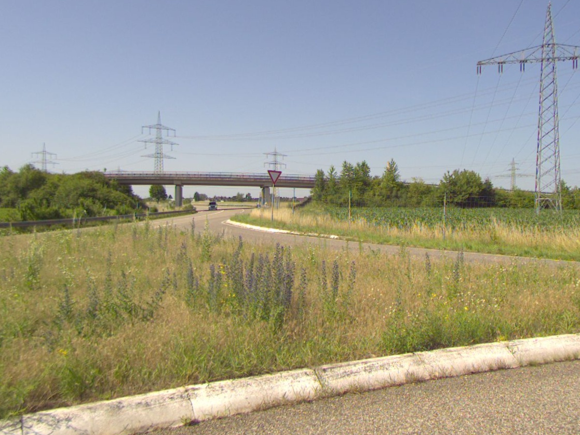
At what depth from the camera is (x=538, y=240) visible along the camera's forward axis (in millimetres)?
16983

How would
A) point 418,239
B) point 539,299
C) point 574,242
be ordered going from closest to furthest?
1. point 539,299
2. point 574,242
3. point 418,239

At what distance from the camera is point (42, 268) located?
886 centimetres

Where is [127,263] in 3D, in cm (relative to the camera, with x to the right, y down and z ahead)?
(-288, 78, 920)

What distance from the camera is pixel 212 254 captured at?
10.4 meters

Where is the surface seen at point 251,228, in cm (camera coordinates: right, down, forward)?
(-192, 49, 2553)

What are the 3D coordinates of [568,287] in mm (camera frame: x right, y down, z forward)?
(3305, 795, 5996)

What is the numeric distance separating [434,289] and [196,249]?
576 cm

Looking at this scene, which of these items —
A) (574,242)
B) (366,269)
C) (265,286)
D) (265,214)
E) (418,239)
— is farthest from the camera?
(265,214)

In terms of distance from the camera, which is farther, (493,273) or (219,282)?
(493,273)

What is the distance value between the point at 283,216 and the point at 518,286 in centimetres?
2130

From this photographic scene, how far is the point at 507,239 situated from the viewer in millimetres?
17602

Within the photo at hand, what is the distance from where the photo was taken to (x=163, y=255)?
32.0 ft

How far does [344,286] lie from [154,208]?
67.6m

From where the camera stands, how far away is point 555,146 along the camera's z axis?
7371 cm

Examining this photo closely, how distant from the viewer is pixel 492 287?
7.05 metres

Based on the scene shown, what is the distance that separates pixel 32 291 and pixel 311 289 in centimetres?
375

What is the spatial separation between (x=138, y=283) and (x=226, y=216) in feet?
88.3

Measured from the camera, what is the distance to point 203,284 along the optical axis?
679cm

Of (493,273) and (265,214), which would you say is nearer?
(493,273)

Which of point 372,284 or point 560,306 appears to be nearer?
point 560,306

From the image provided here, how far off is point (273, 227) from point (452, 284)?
18.0 m

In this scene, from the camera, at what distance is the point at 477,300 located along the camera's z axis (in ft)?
20.1
